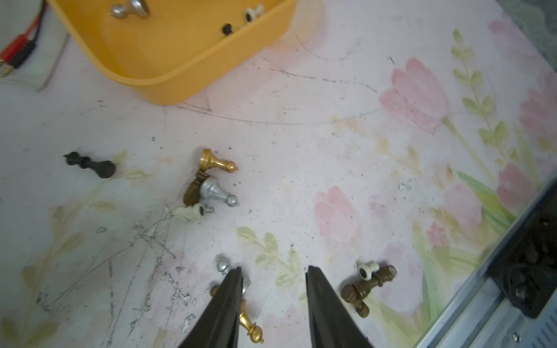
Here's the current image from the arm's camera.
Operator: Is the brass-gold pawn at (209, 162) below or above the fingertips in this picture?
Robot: Above.
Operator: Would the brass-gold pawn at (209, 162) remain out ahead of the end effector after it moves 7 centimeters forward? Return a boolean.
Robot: True
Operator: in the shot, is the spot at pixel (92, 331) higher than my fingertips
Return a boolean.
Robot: False.
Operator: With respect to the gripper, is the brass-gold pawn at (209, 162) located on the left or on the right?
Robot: Left.
